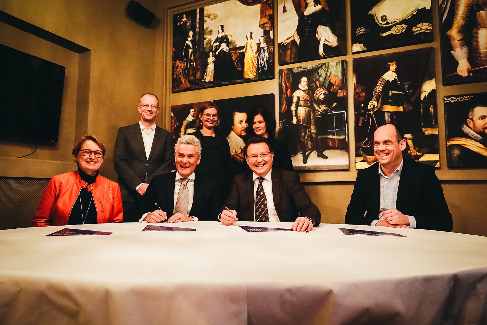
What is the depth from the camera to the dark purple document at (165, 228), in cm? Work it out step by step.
Opposite edges: (142, 229), (196, 229)
True size across the view ≈ 29.5 cm
Apparent size = 196 − 142 = 54 px
Focal length ≈ 300 px
Distance from the camera = focal length × true size ÷ apparent size = 300 × 29.5 ÷ 54 = 163.9 cm
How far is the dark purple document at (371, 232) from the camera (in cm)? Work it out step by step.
Opposite edges: (340, 230), (403, 236)
True size across the view ≈ 32.9 cm
Apparent size = √((403 − 340)² + (236 − 230)²) = 63 px
Distance from the camera = focal length × true size ÷ apparent size = 300 × 32.9 ÷ 63 = 156.7 cm
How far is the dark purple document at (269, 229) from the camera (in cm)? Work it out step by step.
Opposite edges: (239, 226), (293, 230)
True size across the view ≈ 29.6 cm
Apparent size = √((293 − 239)² + (230 − 226)²) = 54 px
Distance from the camera = focal length × true size ÷ apparent size = 300 × 29.6 ÷ 54 = 164.4 cm
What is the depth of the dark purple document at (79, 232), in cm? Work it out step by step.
Opposite edges: (52, 232), (112, 232)
True size across the view ≈ 29.3 cm
Apparent size = 112 − 52 = 60 px
Distance from the camera = focal length × true size ÷ apparent size = 300 × 29.3 ÷ 60 = 146.5 cm
